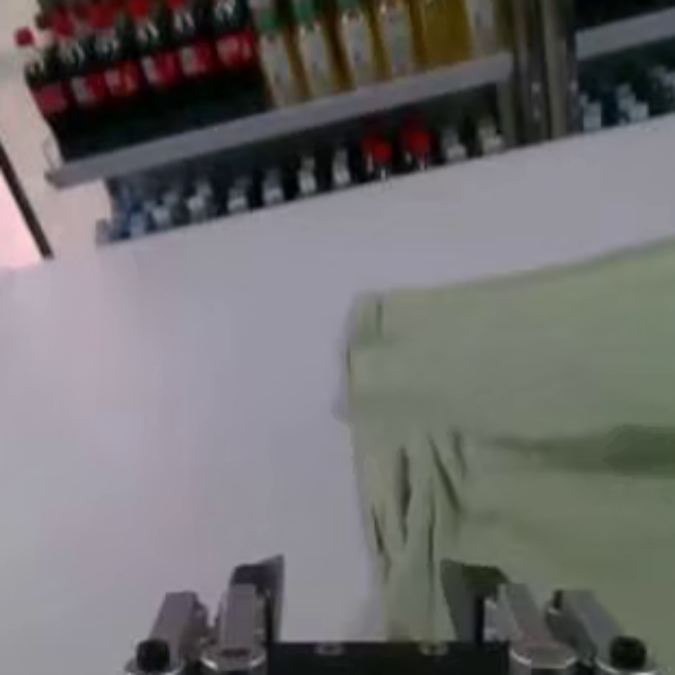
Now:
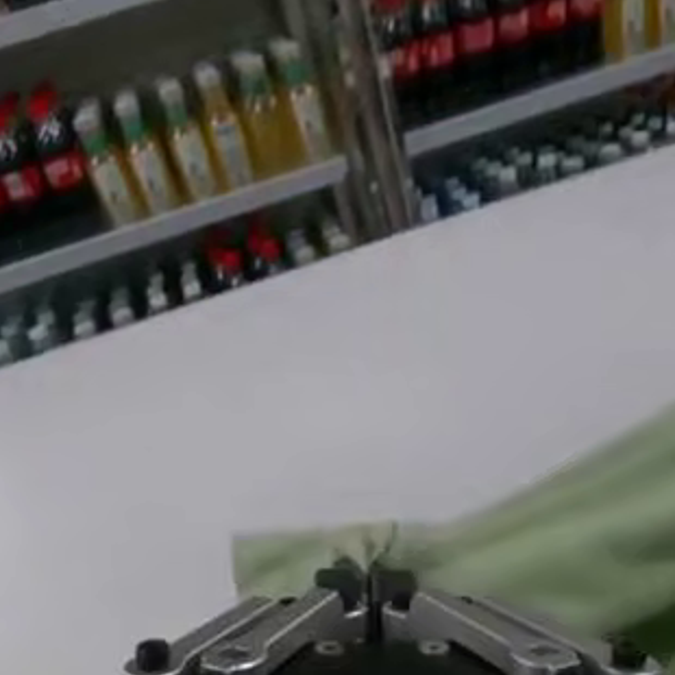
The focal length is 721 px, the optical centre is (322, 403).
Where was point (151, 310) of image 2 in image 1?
[300, 193]
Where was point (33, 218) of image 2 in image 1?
[203, 93]
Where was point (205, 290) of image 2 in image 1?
[354, 179]
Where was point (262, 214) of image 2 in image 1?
[420, 107]
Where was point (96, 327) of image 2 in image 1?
[249, 204]
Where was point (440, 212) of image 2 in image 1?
[604, 121]
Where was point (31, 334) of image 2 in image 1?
[189, 204]
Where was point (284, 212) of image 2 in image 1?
[442, 106]
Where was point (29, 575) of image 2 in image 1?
[172, 397]
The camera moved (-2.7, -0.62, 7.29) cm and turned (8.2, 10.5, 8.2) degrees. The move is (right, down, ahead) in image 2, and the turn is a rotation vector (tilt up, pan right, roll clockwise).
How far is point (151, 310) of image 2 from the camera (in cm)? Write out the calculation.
Same point in image 1: (300, 193)
Lens distortion: small
With the camera's turn undone = (300, 193) rotated by (-8.2, -10.5, -8.2) degrees = (146, 312)
Disparity in x = 146 - 151 = -5 px, too small to triangulate
Depth ≈ 131.6 cm
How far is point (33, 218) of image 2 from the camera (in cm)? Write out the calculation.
Same point in image 1: (203, 93)
Lens distortion: small
With the camera's turn undone = (203, 93) rotated by (-8.2, -10.5, -8.2) degrees = (34, 225)
Disparity in y = 225 - 218 = 7 px, too small to triangulate
Depth ≈ 122.1 cm
